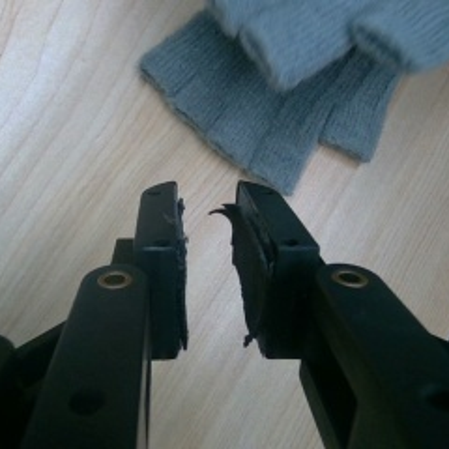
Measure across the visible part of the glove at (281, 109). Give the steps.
Real size ~ 12.2 cm
Edge pixels: (140, 64), (377, 140)
Size in pixels = sqrt((377 - 140)**2 + (140 - 64)**2) = 249 px
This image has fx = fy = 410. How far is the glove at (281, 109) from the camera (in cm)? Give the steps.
Depth = focal length * real size / size in pixels = 410 * 12.2 / 249 = 20.1 cm
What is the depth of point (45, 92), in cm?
18.2
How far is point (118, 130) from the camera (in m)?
0.18
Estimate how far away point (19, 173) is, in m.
0.17
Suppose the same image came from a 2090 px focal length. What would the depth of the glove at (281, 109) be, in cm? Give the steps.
Depth = focal length * real size / size in pixels = 2090 * 12.2 / 249 = 102.4 cm
